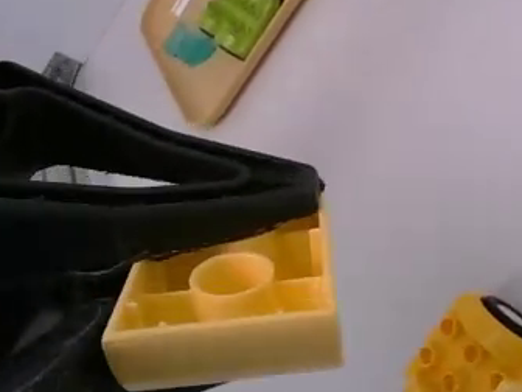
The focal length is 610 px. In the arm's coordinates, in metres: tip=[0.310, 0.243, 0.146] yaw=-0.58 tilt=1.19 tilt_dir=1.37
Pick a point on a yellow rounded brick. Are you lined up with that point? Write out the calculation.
Yellow rounded brick: pixel (229, 352)
Going straight down, the gripper lands at: (343, 331)
Offset right in the image ~ -0.005 m
Offset up in the image ~ -0.005 m
Image right, in the arm's axes = (cos(yaw), sin(yaw)) = (cos(-0.58), sin(-0.58)) = (0.836, -0.548)
Image up, in the arm's axes = (-sin(yaw), cos(yaw)) = (0.548, 0.836)
Move = offset right * image right + offset up * image up = -0.005 * (0.836, -0.548) + (-0.005) * (0.548, 0.836) = (-0.007, -0.001) m
Target = tip + move = (0.310, 0.243) + (-0.007, -0.001) = (0.303, 0.242) m
Distance to move = sqrt((-0.007)**2 + (-0.001)**2) = 0.007 m
Lined up (within 0.02 m)? 0.007 < 0.02, so yes
